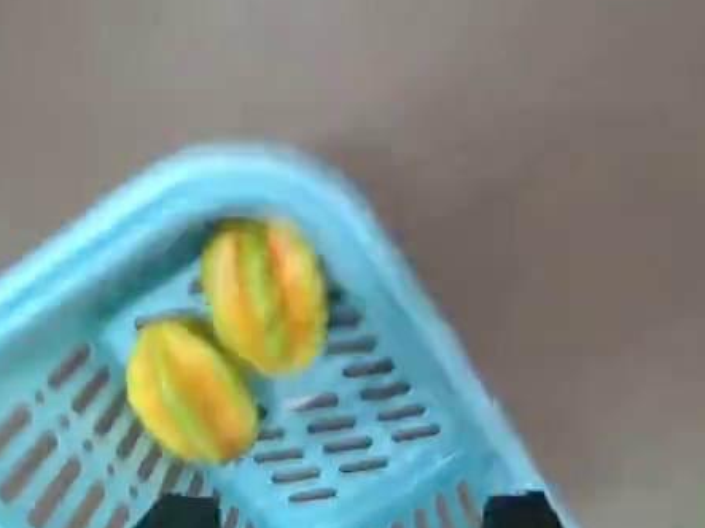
(1) Give me the range from the camera to the spot at pixel (169, 318). [metres] Roughly is fine. Just the number.
Solution: 0.41
(2) Give me the range from the camera to the spot at pixel (688, 129). [metres] Roughly is fine. Just the number.
Solution: 0.40
(3) Give me the range from the camera to the spot at pixel (185, 317). [metres] Roughly is fine. Just the number.
Solution: 0.41
